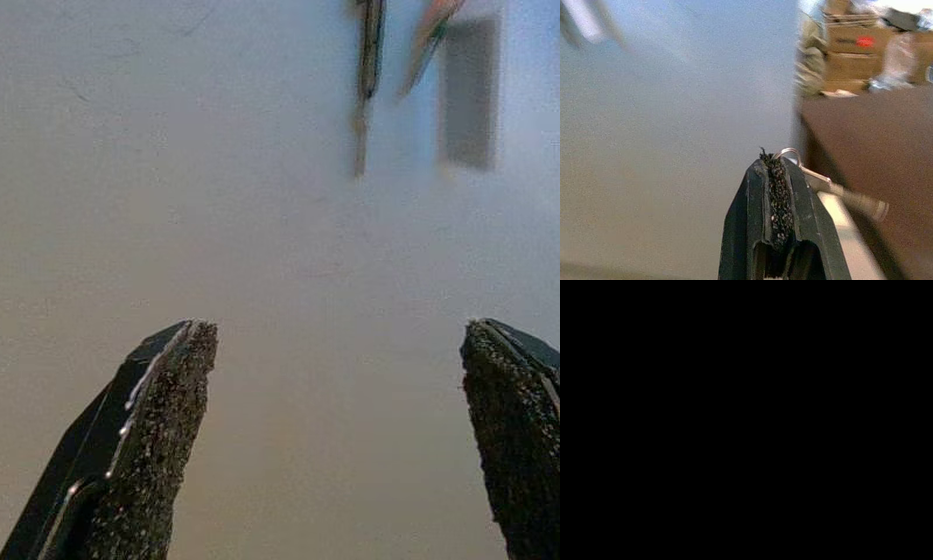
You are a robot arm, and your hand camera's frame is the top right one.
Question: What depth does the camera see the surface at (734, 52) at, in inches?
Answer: 10.7 in

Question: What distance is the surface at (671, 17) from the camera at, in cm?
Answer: 26.2 cm

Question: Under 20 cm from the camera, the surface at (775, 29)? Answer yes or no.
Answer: no

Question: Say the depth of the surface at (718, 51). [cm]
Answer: 27.4 cm

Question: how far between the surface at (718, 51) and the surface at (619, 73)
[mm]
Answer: 150 mm

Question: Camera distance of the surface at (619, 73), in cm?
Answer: 32.2 cm

